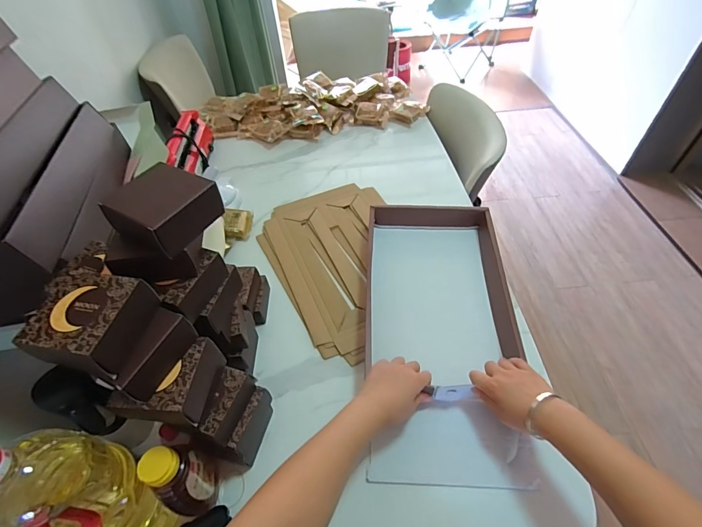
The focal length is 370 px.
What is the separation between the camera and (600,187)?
193.1 cm

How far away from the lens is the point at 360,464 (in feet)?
1.757

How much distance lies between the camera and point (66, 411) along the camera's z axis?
0.390 m

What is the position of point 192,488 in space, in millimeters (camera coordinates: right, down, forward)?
(-196, 280, 455)

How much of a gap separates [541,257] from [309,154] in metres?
1.195

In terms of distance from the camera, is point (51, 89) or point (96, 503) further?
point (51, 89)

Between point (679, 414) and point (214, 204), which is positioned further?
point (679, 414)

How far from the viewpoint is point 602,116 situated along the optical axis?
2173 millimetres

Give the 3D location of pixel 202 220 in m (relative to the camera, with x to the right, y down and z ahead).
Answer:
(-0.167, -0.048, 0.412)

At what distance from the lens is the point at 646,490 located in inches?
14.04

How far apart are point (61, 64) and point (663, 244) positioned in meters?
2.330

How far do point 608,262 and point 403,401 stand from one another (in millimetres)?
1564

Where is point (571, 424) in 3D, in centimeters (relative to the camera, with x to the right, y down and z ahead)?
(25.8, 18.9, 42.9)

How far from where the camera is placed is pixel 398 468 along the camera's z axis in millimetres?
535

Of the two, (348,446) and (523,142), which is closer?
(348,446)

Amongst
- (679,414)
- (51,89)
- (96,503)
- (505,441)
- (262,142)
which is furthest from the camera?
(679,414)

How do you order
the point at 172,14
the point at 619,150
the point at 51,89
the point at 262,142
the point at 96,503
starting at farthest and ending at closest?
the point at 619,150 → the point at 172,14 → the point at 262,142 → the point at 51,89 → the point at 96,503

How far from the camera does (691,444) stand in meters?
1.147

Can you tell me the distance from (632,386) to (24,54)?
202.7 cm

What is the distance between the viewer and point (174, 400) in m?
0.389

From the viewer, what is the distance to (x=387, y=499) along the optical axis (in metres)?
0.515

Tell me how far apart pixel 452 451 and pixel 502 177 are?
71.51 inches

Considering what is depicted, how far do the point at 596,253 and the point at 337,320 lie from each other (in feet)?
4.931
